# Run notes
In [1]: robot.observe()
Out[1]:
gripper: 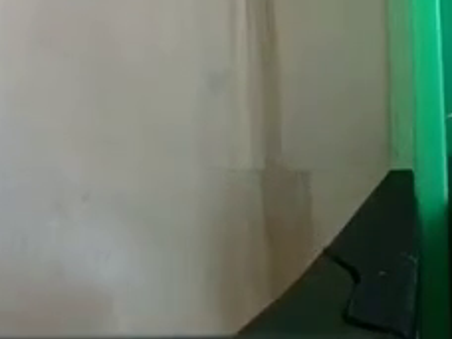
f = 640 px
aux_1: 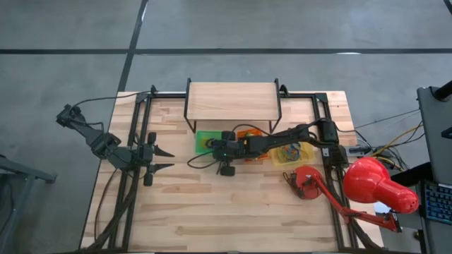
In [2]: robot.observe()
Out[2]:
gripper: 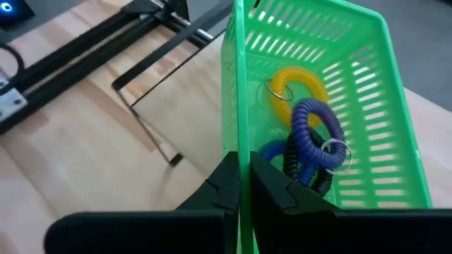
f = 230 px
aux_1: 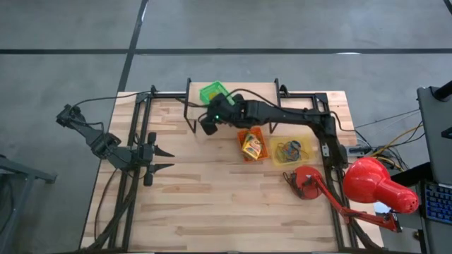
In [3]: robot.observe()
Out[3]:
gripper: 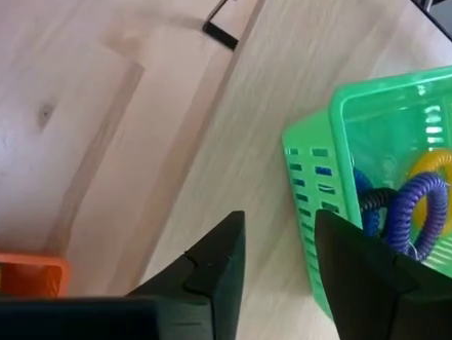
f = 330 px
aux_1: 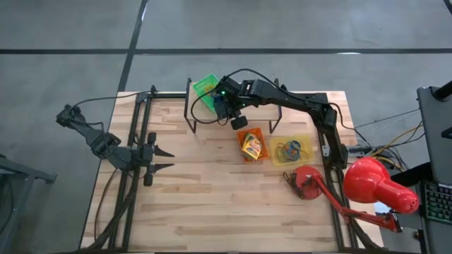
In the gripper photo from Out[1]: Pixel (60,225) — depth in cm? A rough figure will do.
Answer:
15 cm.
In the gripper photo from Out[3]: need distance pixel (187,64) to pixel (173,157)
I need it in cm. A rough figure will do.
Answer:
8 cm.
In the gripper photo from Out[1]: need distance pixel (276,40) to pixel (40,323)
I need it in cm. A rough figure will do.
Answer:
8 cm.
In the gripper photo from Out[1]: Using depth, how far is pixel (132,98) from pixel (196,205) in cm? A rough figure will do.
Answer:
3 cm.
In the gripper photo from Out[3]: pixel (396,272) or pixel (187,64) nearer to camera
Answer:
Pixel (396,272).
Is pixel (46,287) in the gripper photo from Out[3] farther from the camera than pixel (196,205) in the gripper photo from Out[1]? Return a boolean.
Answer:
True
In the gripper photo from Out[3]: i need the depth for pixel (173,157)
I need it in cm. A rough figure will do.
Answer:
29 cm.
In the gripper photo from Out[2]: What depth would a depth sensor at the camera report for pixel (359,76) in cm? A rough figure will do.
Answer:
19 cm.
